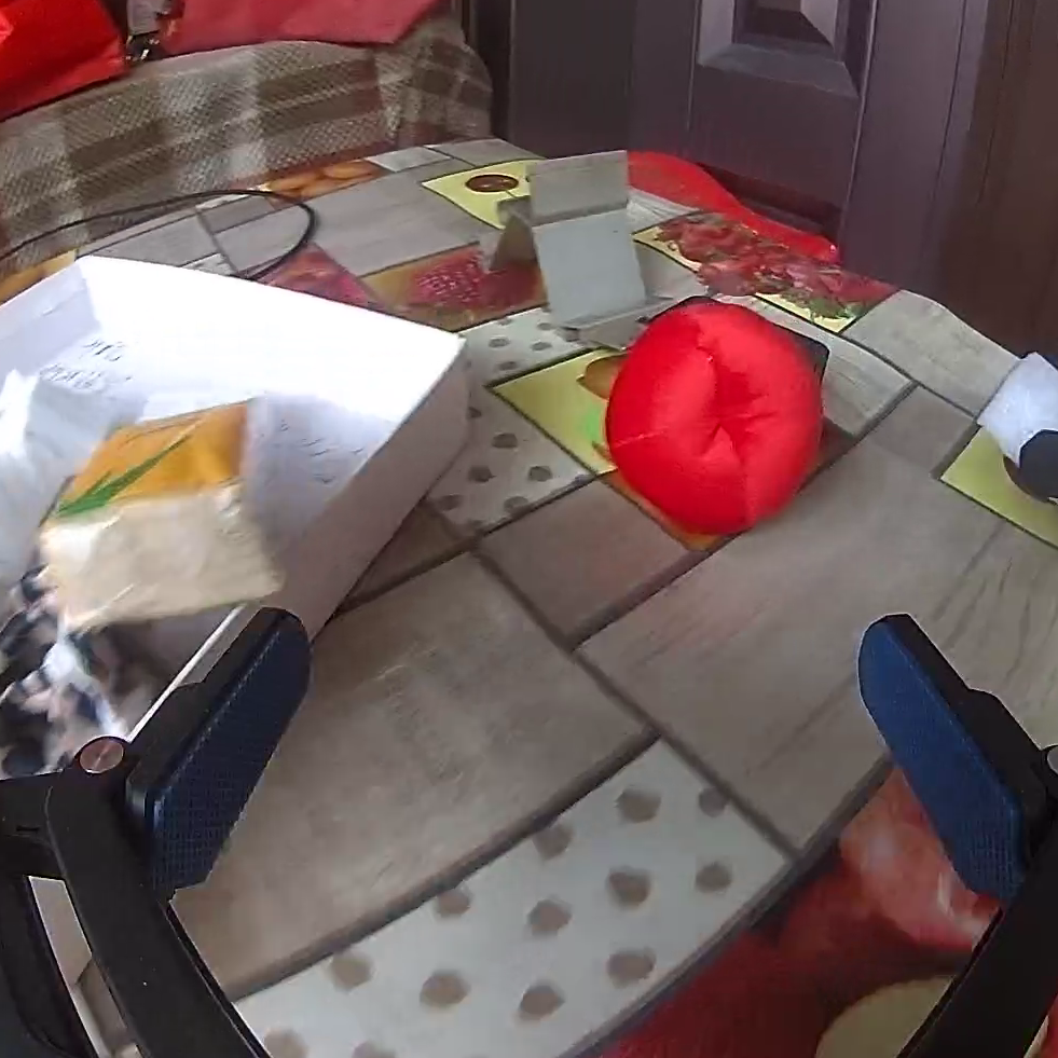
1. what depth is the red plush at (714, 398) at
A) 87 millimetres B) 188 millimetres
B
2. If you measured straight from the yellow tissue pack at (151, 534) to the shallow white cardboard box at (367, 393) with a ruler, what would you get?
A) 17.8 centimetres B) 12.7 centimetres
B
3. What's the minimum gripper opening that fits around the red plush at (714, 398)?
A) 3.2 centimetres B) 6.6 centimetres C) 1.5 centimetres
B
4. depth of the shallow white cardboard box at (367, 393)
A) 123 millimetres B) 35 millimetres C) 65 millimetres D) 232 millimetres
D
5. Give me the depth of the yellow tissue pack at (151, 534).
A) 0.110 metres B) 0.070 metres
A
